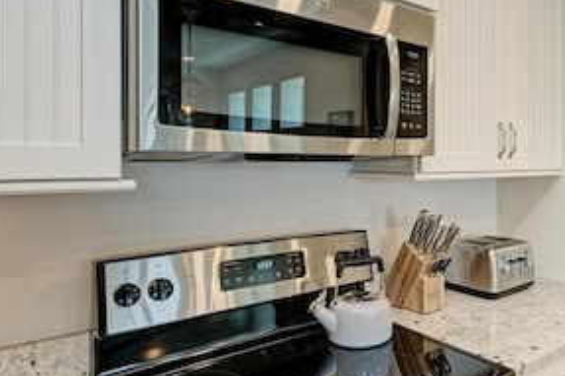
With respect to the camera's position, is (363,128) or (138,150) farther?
(363,128)

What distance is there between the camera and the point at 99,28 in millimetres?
963

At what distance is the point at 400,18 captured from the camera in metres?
1.26

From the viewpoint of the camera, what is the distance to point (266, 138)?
1096 mm

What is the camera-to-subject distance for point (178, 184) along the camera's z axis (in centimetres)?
138

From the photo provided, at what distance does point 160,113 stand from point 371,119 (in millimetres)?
513

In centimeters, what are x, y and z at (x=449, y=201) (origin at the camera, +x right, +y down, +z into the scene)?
(67, 6, 192)

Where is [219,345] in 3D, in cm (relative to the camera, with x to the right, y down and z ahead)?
(-13, 39, 135)

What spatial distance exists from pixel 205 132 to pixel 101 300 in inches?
18.6

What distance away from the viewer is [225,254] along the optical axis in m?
1.37

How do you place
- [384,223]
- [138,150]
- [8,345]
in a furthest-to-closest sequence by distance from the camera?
[384,223] > [8,345] > [138,150]

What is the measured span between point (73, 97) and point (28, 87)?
63mm

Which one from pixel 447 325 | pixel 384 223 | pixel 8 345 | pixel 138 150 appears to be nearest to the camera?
pixel 138 150

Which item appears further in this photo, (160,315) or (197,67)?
(160,315)

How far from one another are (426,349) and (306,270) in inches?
15.8

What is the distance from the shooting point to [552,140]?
1756mm

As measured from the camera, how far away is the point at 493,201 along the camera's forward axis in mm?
2075

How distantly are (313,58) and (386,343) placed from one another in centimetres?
77

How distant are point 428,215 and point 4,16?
1.28 m

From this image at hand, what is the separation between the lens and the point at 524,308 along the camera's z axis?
155 centimetres

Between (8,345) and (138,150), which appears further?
(8,345)

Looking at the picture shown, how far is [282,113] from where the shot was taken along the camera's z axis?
3.69 ft

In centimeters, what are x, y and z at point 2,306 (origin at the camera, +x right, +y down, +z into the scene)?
(-54, 24, 122)
